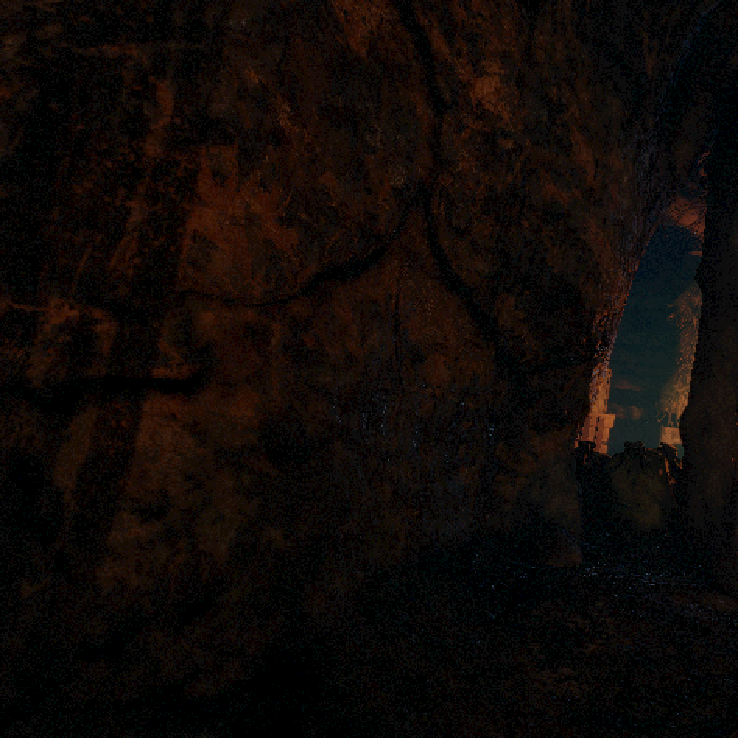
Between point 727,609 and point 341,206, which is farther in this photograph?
point 727,609

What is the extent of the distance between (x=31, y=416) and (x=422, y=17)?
2217 millimetres

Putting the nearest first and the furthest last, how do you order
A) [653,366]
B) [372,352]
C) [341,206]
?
[341,206] < [372,352] < [653,366]

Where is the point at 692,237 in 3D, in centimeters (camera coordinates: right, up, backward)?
(529, 215, -761)

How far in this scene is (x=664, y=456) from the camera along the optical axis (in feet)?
13.2

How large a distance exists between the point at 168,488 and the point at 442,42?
2.24 m

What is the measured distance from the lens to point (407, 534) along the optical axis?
97.2 inches

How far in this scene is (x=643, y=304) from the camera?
28.5 ft

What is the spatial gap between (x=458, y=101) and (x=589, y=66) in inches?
49.1

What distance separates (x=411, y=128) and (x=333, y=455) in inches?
60.0

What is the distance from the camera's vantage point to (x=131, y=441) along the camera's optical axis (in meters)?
1.40

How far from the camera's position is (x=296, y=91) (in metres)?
1.79

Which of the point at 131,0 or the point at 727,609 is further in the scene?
the point at 727,609

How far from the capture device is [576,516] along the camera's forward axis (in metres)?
3.80

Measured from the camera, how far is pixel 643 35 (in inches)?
119

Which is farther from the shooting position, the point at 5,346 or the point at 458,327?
the point at 458,327

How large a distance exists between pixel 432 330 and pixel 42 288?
173 centimetres

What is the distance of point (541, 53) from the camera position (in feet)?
8.59

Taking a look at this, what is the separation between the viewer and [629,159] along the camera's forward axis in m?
3.17

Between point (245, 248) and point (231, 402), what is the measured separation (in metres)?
0.51

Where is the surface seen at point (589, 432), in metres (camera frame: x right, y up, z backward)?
(3.09, -0.87, -6.85)

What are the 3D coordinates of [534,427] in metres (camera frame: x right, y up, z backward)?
(1.19, -0.41, -3.52)

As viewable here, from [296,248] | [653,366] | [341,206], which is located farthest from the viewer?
[653,366]
